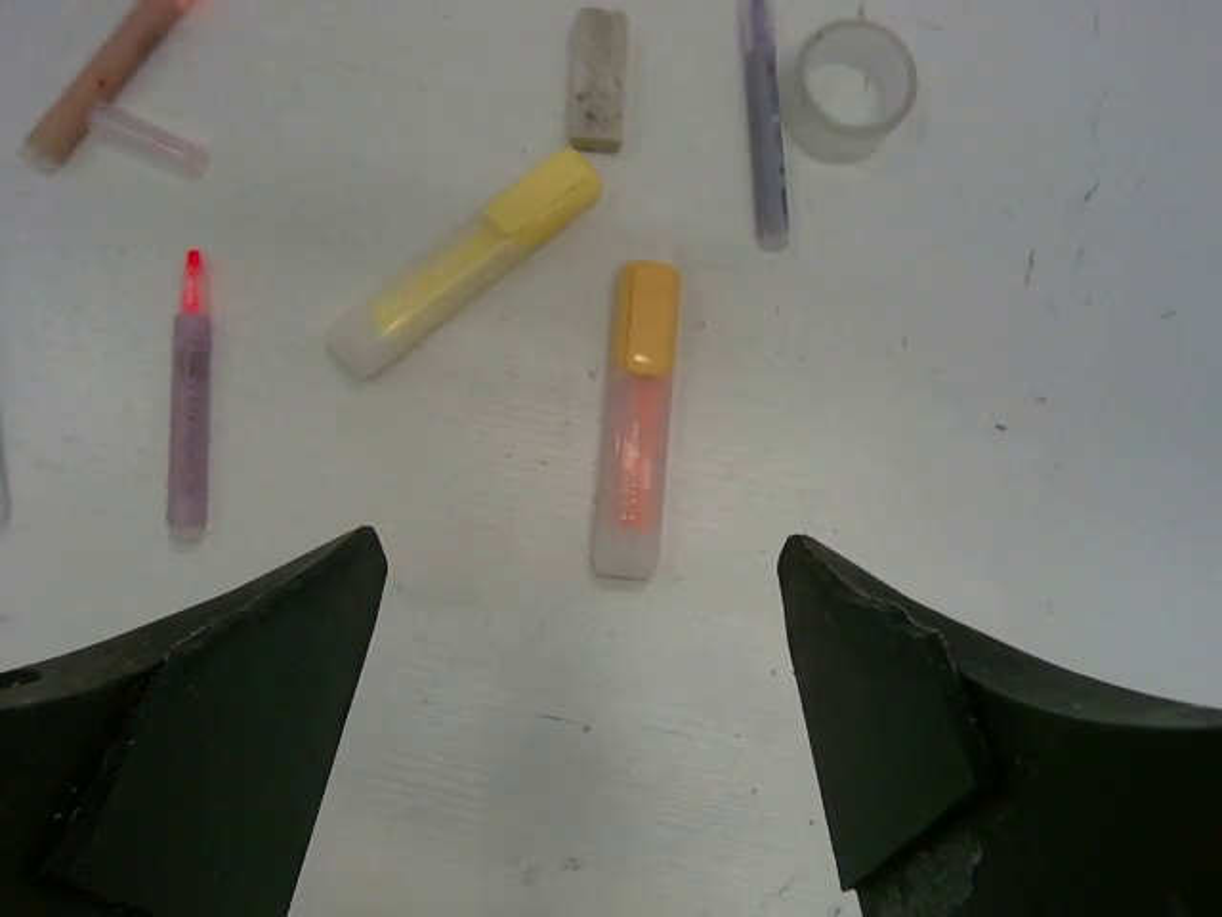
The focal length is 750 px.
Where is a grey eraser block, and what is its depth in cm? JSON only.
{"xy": [608, 62], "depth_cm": 28.8}
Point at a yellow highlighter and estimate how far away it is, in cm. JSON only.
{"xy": [527, 214], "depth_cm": 27.4}
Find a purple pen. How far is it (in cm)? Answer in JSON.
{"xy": [193, 325], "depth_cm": 26.7}
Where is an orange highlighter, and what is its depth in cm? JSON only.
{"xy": [634, 415], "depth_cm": 27.3}
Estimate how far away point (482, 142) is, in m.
0.291
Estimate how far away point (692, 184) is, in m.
0.297
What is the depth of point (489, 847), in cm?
26.6
